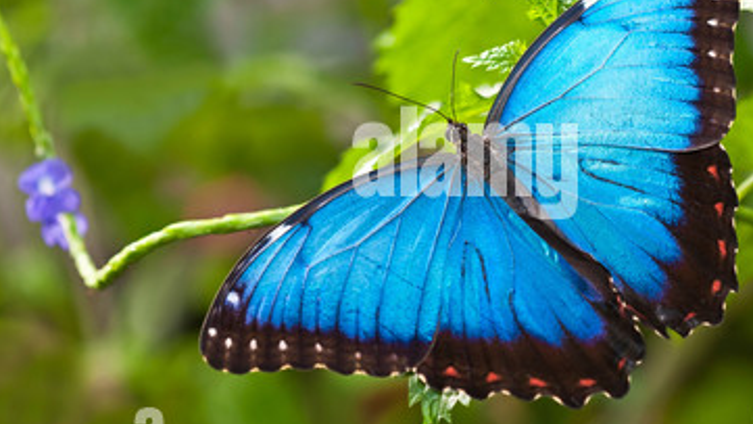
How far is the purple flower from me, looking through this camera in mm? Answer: It's about 270 mm away.
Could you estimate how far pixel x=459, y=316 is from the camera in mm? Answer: Roughly 259 mm.
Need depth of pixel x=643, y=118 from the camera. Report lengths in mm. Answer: 253 mm or so.
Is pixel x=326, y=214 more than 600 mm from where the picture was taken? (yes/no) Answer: no
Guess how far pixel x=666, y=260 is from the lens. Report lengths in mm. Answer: 258 mm or so.
